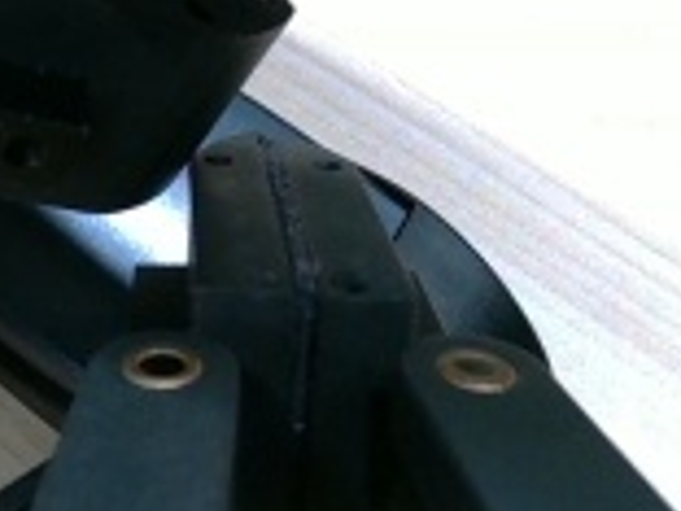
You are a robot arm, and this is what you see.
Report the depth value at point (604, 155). 6.0 inches
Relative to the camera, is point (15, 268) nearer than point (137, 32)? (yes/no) No
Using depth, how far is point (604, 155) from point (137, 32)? 3.5 inches
